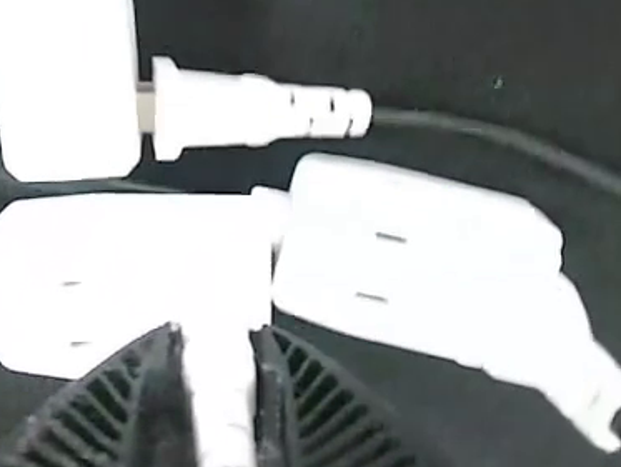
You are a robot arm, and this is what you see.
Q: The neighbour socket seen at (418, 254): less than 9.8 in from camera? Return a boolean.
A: true
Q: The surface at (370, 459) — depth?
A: 99 mm
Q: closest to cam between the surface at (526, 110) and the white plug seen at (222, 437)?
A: the white plug seen at (222, 437)
